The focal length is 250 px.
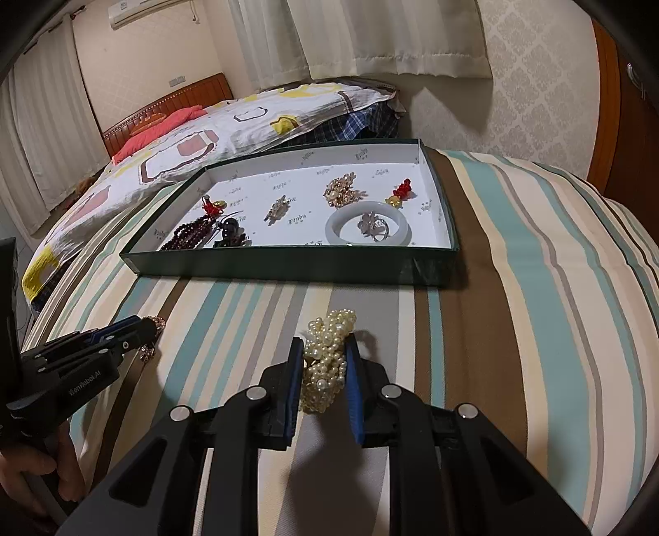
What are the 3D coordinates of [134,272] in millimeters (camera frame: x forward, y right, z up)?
(243, -225, 12)

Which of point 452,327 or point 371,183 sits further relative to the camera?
point 371,183

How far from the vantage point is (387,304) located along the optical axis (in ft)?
0.52

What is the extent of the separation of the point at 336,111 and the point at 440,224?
0.71 m

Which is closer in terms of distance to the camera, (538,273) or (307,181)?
(538,273)

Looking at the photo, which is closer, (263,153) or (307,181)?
(307,181)

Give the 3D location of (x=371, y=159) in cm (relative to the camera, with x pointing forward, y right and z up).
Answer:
(29.5, 6.5, 15.9)

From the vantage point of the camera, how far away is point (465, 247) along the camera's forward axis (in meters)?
0.18

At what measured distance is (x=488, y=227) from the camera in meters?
0.18

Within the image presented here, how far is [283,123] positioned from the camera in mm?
638

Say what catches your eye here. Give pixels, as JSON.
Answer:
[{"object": "cream pearl bracelet", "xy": [332, 328]}, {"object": "white bangle", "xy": [367, 229]}]

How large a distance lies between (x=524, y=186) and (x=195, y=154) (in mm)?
753

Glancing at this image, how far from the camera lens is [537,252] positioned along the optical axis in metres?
0.16

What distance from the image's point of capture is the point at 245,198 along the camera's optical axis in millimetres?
301

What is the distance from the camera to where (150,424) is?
4.86 inches

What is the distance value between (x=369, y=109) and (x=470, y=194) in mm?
657

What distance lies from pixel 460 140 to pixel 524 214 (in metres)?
0.67

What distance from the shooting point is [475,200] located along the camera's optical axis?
0.21m
